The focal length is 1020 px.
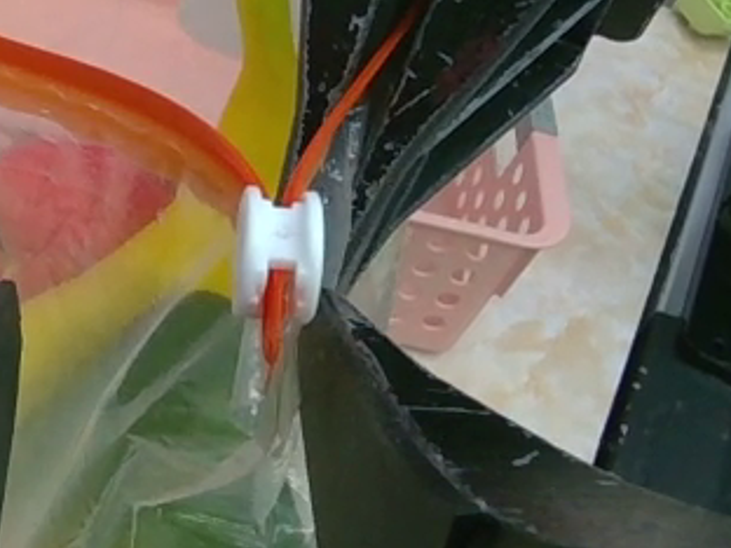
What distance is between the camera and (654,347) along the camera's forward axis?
484 millimetres

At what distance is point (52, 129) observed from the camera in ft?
0.471

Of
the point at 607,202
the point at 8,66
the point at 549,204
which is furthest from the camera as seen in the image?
the point at 607,202

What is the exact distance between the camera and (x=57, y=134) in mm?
144

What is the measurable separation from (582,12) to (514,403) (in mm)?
277

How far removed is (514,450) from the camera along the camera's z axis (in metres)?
0.093

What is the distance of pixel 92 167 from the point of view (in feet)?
0.479

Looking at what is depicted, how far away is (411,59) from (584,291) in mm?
359

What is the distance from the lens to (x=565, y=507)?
7.7 cm

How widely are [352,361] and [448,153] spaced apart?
0.283 feet

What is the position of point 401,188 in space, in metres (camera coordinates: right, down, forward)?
(0.006, -0.015, 0.182)

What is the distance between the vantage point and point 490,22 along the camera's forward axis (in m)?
0.145

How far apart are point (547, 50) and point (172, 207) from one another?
8.6 cm

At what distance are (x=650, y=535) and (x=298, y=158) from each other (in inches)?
3.98

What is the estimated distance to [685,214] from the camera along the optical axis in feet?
1.818

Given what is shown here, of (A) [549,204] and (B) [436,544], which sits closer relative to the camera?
(B) [436,544]

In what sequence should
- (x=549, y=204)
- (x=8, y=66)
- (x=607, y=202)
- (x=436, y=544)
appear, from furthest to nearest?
(x=607, y=202) → (x=549, y=204) → (x=8, y=66) → (x=436, y=544)

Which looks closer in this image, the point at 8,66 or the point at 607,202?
the point at 8,66

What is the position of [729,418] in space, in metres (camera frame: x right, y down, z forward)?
(0.148, 0.059, 0.470)

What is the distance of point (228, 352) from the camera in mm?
150

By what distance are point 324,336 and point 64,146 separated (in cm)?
5.1

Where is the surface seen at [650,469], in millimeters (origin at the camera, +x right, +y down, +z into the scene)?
(108, 76, 439)
